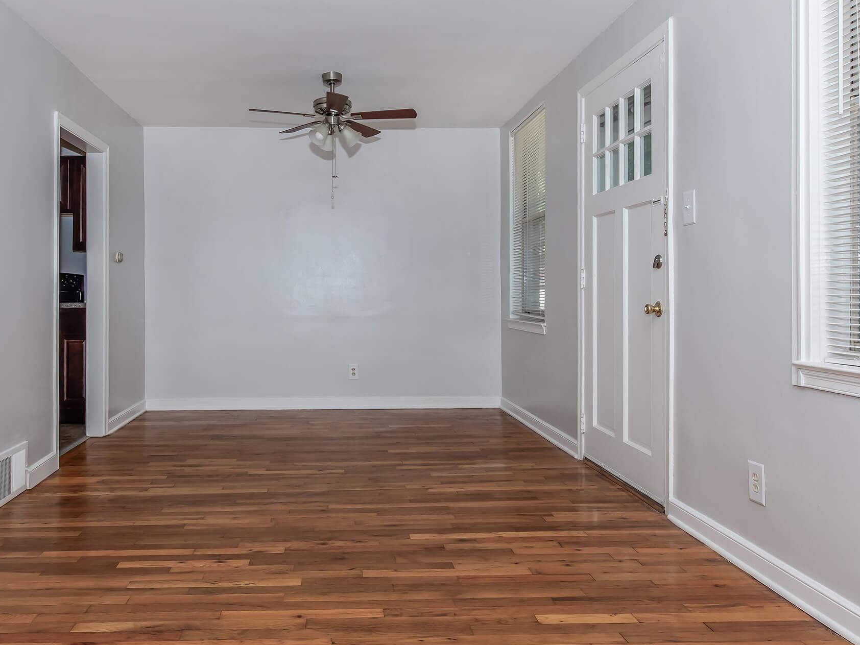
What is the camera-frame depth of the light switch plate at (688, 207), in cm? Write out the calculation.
Opposite edges: (689, 190), (689, 224)
True size across the view ≈ 14.9 cm
Size in pixels = 224 - 190 = 34 px
Focal length ≈ 670 px
Distance = focal length * true size / size in pixels = 670 * 14.9 / 34 = 293.6 cm
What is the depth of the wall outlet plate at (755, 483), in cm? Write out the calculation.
Opposite edges: (755, 462), (757, 503)
True size across the view ≈ 15.3 cm
Size in pixels = sqrt((757 - 755)^2 + (503 - 462)^2) = 41 px
Distance = focal length * true size / size in pixels = 670 * 15.3 / 41 = 250.0 cm
